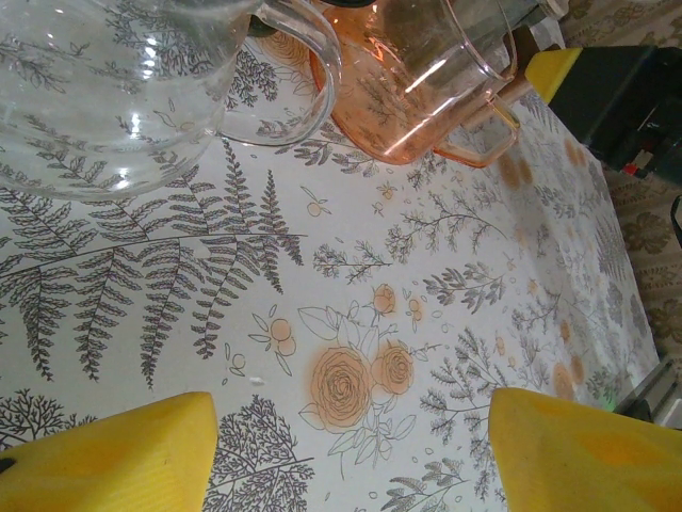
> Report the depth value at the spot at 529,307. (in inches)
14.1 inches
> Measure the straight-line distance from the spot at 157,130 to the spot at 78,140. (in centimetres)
3.0 centimetres
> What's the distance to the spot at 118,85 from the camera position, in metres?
0.163 metres
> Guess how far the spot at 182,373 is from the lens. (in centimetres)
15.5 centimetres
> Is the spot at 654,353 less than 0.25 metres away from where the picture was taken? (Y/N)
N
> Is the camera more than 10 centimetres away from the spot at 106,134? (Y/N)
Y
